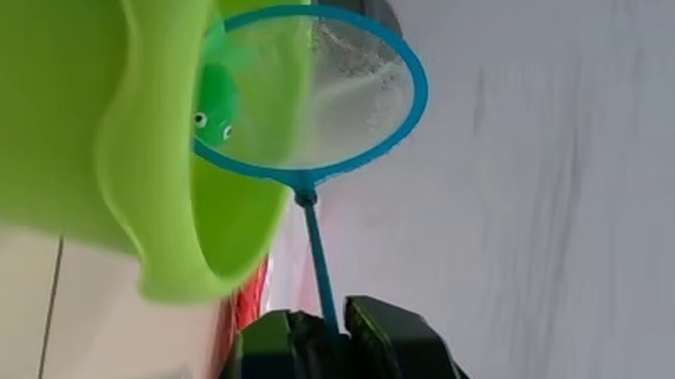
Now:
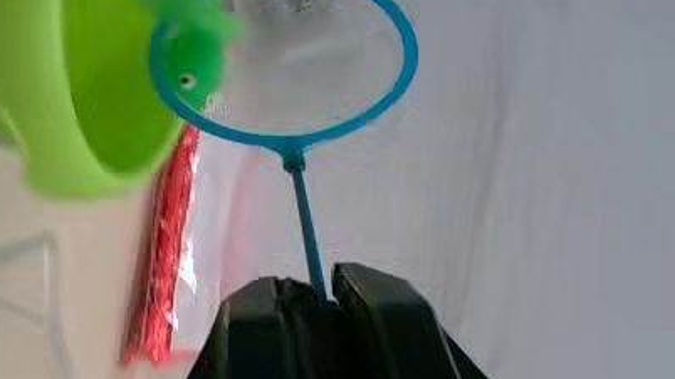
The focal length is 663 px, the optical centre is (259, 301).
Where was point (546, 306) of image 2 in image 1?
[634, 361]
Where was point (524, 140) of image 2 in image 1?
[601, 191]
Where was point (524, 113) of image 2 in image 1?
[600, 164]
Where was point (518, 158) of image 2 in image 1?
[595, 210]
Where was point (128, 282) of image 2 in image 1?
[210, 350]
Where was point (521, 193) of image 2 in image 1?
[601, 245]
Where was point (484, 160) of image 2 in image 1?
[560, 213]
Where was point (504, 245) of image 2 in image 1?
[585, 299]
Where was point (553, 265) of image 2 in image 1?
[639, 319]
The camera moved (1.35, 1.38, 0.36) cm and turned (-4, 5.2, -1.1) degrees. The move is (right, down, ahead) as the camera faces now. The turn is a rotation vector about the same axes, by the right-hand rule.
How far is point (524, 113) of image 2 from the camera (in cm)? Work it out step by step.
Match in image 1: (600, 164)
Lens distortion: small
Corrected for the turn = (600, 164) rotated by (4, -5.2, 1.1) degrees = (535, 128)
Parallax in y = 128 - 113 = 15 px
Pixels from centre = 128 - 301 = -173 px
Depth = (focal length × move down - pixels from centre × move ahead) / parallax = (663 × 1.38 - (-173) × 0.36) / 15 = (914.94 - (-62.28)) / 15 = 977.22 / 15 = 65.1 cm
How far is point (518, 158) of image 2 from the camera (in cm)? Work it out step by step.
Match in image 1: (595, 210)
Lens distortion: small
Corrected for the turn = (595, 210) rotated by (4, -5.2, 1.1) degrees = (528, 173)
Parallax in y = 173 - 158 = 15 px
Pixels from centre = 173 - 301 = -128 px
Depth = (focal length × move down - pixels from centre × move ahead) / parallax = (663 × 1.38 - (-128) × 0.36) / 15 = (914.94 - (-46.08)) / 15 = 961.02 / 15 = 64.1 cm
